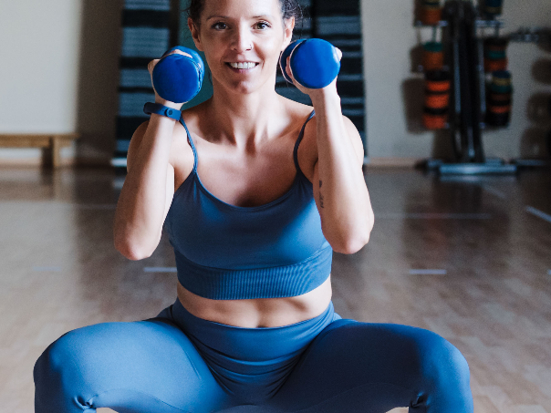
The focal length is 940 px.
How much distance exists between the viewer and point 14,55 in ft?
27.9

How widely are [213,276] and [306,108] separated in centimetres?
36

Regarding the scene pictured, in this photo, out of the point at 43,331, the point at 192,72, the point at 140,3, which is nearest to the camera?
the point at 192,72

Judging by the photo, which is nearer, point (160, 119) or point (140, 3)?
point (160, 119)

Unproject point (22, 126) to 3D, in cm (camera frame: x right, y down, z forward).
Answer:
(-233, -74, 859)

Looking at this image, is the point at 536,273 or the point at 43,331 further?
the point at 536,273

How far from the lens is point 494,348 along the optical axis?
3084 mm

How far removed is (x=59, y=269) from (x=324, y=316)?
8.81ft

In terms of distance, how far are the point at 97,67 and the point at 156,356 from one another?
732cm

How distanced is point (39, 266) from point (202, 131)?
108 inches

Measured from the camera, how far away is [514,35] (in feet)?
28.4

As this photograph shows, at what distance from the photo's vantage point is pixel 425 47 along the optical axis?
28.3 feet

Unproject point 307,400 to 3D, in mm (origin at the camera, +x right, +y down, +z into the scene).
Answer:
(55, 333, 1617)

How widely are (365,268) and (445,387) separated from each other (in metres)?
2.81

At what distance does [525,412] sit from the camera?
2.49 meters

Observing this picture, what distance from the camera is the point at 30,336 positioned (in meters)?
3.10

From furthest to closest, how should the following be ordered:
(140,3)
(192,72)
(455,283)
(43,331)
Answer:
(140,3), (455,283), (43,331), (192,72)

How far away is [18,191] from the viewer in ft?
22.3

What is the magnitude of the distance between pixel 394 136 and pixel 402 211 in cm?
297

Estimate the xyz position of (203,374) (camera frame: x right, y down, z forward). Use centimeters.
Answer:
(-12, 29, 162)

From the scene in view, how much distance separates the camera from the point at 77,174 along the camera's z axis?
8042 millimetres

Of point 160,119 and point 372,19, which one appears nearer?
point 160,119

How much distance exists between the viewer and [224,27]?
1.54 m
